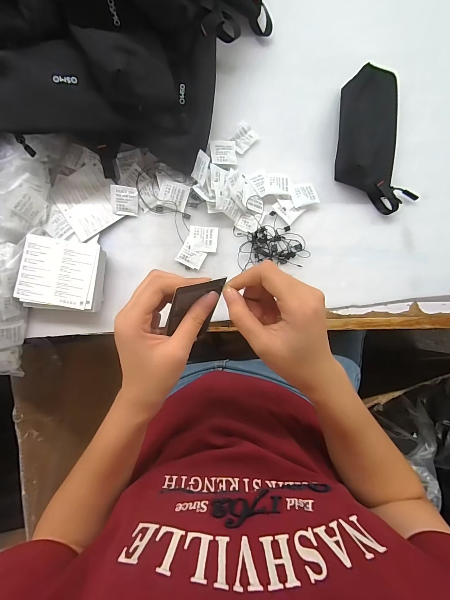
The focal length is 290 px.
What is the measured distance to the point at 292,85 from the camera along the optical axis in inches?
17.82

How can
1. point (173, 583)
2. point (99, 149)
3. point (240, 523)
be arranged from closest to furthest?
1. point (173, 583)
2. point (240, 523)
3. point (99, 149)

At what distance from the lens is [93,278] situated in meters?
0.395

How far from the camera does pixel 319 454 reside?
1.057 feet

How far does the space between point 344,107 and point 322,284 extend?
0.264 metres

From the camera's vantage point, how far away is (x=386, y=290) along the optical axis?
16.97 inches

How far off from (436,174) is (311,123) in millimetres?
221

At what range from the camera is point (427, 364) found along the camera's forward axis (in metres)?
1.034

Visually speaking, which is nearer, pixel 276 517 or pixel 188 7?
pixel 276 517

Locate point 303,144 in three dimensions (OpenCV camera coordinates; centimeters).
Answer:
(12.3, -24.4, 44.8)

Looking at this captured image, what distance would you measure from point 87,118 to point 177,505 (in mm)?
447

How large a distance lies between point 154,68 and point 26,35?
0.473 feet

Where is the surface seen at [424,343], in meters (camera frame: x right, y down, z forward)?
(0.833, 0.180, 1.192)

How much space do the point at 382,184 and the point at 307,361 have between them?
34.0 cm

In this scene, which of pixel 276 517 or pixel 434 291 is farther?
pixel 434 291

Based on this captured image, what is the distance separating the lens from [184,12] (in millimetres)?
335

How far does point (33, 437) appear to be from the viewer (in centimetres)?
59.8

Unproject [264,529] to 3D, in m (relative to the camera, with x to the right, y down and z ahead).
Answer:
(0.028, 0.167, 0.208)

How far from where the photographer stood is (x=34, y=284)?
0.397m

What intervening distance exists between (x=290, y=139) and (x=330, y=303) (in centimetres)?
26.5

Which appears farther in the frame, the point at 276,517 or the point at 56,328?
the point at 56,328

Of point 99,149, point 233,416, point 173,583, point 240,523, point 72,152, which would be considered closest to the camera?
point 173,583

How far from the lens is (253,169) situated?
1.463 feet
